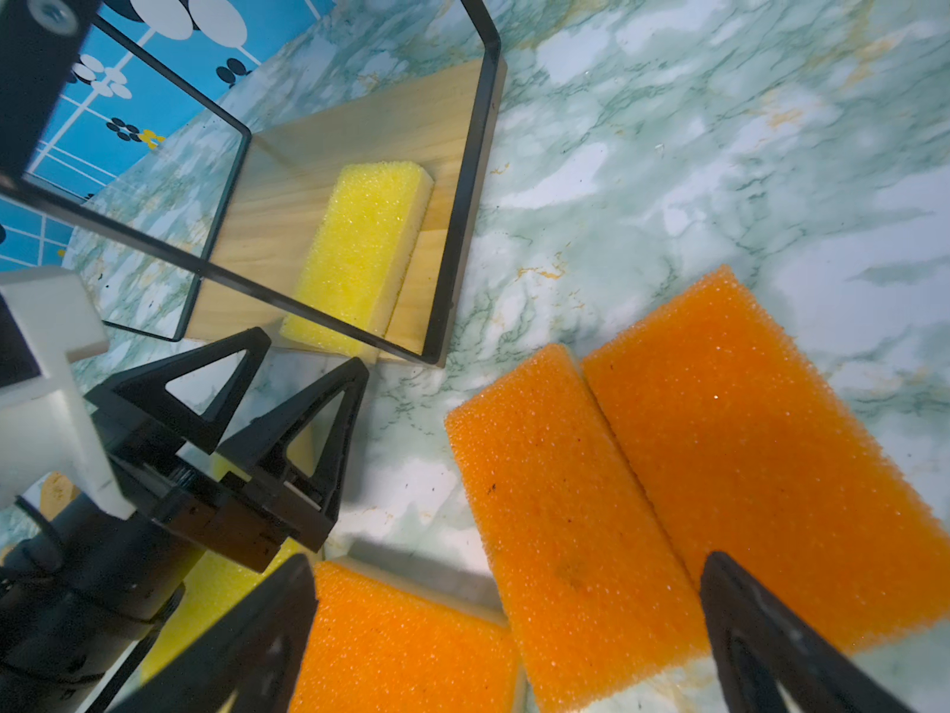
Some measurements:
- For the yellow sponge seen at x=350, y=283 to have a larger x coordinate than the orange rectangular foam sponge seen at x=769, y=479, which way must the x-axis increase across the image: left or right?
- left
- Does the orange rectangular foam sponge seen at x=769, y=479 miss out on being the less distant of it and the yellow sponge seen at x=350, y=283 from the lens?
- no
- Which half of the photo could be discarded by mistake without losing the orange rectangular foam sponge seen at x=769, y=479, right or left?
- left
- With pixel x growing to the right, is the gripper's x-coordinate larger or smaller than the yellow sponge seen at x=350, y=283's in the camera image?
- larger
